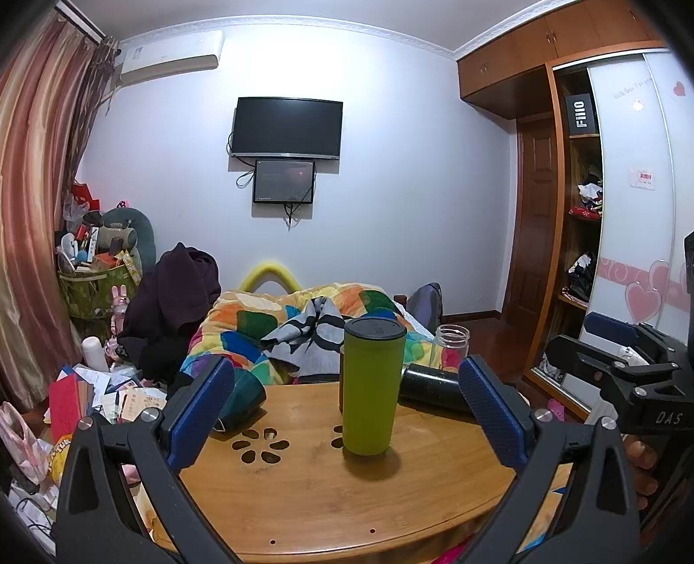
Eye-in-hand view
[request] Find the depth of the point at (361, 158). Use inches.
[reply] About 71.1 inches.
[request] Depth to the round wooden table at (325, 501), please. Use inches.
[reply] About 8.7 inches.
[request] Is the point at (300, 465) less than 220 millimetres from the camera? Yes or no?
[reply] No.
